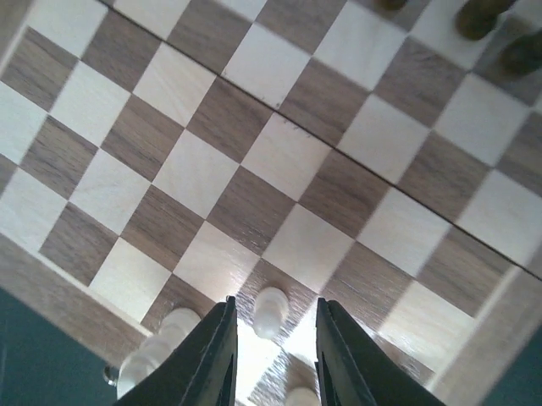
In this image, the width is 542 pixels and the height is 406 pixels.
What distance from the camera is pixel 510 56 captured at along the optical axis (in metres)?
0.136

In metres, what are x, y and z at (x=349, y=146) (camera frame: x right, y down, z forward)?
(0.036, -0.025, 0.145)

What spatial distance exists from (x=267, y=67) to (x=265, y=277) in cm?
9.5

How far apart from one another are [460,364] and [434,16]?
0.152 meters

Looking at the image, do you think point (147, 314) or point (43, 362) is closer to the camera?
point (147, 314)

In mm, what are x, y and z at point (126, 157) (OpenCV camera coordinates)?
(-66, -22, 154)

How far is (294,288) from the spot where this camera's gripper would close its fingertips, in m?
0.055

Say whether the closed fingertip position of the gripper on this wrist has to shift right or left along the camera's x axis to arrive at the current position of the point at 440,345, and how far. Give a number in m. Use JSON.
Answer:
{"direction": "right", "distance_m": 0.073}

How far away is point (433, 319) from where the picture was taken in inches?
5.67

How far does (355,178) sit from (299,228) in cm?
3.3

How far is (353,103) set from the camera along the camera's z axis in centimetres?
14.5

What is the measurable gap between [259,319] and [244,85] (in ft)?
0.328

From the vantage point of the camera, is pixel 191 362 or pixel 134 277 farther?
pixel 134 277

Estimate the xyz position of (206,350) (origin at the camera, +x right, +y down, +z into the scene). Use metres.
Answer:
(-0.012, 0.029, 0.064)

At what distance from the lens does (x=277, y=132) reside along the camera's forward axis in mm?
148

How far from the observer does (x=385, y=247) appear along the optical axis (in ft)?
0.476

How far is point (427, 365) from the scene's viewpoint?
14.5 cm

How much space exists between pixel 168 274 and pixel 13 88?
11.7 cm

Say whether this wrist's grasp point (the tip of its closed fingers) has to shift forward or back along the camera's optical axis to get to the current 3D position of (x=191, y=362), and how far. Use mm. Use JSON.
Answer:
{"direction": "back", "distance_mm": 36}

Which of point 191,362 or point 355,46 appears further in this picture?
point 355,46

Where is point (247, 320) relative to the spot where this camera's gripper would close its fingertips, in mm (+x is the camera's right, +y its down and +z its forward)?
(-12, 20, 56)

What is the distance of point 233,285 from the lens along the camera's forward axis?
0.498 ft

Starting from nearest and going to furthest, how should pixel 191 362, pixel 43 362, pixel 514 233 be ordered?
pixel 191 362 → pixel 514 233 → pixel 43 362

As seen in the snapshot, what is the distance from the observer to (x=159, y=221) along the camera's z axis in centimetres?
15.4

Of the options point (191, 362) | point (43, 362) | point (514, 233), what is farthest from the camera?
point (43, 362)

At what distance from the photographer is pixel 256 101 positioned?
0.148 metres

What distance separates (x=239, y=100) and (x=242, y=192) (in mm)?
42
